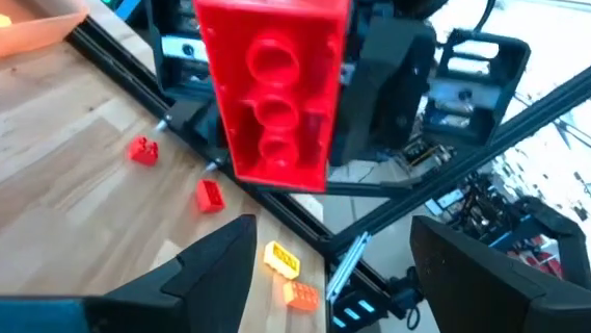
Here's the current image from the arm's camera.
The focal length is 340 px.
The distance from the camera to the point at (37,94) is 0.425 m.
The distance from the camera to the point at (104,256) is 0.360 m.
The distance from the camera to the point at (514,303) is 0.060 m.
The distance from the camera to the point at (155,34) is 0.189 m.
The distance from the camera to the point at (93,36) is 0.558 m.
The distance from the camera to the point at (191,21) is 0.187 m.
